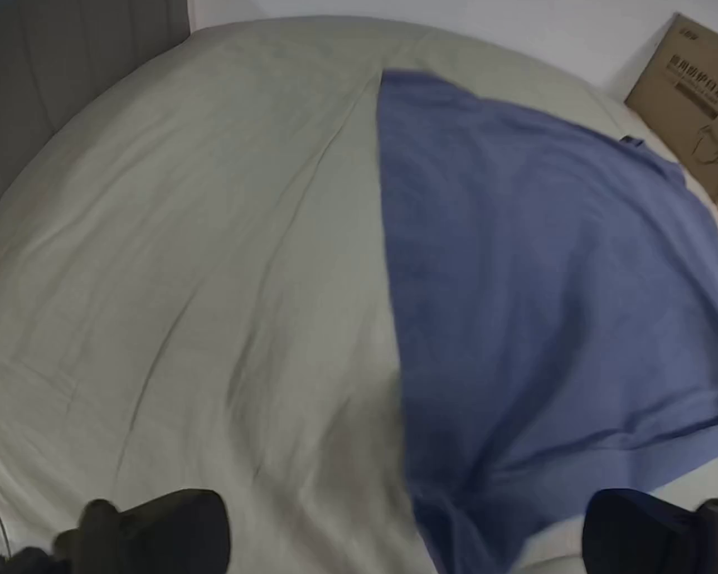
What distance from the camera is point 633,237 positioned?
25.3 cm

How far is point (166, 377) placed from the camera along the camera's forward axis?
0.14 m

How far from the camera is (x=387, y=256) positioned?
0.20m

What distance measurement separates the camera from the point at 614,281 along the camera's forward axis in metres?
0.21

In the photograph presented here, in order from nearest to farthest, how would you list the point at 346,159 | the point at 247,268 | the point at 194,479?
the point at 194,479 → the point at 247,268 → the point at 346,159

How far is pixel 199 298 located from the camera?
0.17 m

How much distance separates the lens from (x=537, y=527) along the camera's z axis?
4.27 inches

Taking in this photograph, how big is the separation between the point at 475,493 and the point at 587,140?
1.704ft

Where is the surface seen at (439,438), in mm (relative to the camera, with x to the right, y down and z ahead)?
(38, 72, 136)

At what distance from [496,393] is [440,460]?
4.8 cm

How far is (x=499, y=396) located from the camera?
0.15 metres

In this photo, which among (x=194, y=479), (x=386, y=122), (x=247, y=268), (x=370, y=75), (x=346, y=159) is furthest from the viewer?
(x=370, y=75)

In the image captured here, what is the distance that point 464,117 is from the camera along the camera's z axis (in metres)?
0.33

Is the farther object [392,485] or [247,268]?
[247,268]

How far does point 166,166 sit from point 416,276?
0.797ft

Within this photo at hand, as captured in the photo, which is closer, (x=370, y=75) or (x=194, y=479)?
(x=194, y=479)

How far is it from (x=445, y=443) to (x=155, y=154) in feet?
1.14

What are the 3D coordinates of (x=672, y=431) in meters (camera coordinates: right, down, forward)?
(0.226, 0.095, 0.134)

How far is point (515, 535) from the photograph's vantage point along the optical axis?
106mm

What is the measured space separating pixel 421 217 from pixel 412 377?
118 mm

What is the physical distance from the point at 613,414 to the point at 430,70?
524 millimetres

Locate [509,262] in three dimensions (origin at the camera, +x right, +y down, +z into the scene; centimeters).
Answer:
(10.3, -2.0, 20.3)
